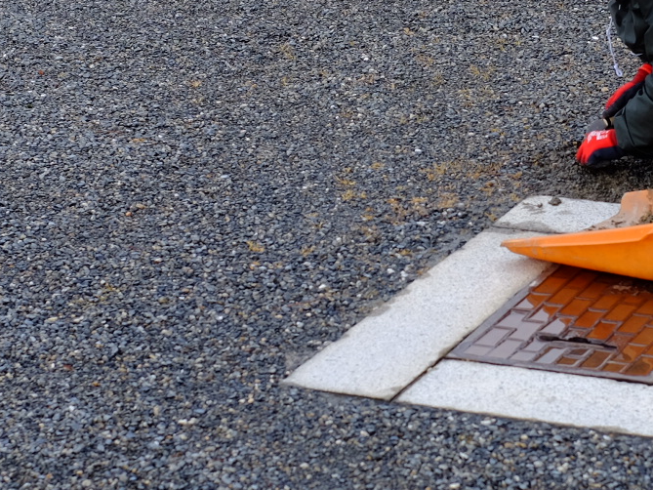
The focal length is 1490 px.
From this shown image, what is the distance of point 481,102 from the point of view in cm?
591

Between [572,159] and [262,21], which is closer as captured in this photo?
[572,159]

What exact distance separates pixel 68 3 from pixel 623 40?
3.67 meters

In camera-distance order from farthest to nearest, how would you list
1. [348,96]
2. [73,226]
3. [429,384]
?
1. [348,96]
2. [73,226]
3. [429,384]

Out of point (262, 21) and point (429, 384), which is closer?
point (429, 384)

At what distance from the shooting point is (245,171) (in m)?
5.40

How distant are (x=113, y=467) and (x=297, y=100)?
2637 millimetres

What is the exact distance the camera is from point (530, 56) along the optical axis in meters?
6.40

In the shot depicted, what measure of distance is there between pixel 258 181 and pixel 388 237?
0.69 meters

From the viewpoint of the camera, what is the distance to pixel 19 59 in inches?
267

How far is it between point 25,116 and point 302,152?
4.10ft

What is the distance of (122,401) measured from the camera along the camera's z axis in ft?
13.1

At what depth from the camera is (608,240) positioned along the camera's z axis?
4283mm

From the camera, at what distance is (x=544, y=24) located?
680 cm

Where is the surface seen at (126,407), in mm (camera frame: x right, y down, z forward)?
(-513, 417, 3950)

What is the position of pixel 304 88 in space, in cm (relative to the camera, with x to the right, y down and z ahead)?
(-9, -65, 618)

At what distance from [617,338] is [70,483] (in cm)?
152

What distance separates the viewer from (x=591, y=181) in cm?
513

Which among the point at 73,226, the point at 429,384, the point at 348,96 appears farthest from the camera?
the point at 348,96

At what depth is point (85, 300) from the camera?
4.54 meters

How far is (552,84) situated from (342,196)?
1.35 metres

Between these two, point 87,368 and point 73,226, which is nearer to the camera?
point 87,368

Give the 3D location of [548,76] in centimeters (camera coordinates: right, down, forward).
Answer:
(92, -70, 614)
